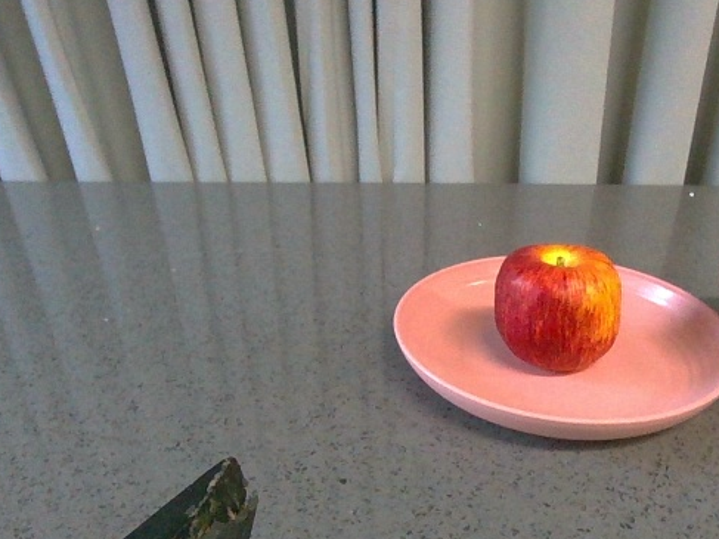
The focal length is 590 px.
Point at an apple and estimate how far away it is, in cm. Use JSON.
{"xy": [558, 306], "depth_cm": 29.5}
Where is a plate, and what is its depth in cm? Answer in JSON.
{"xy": [459, 350], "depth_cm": 35.2}
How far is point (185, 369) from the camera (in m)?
0.343
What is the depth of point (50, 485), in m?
0.260
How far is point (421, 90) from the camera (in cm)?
66.7
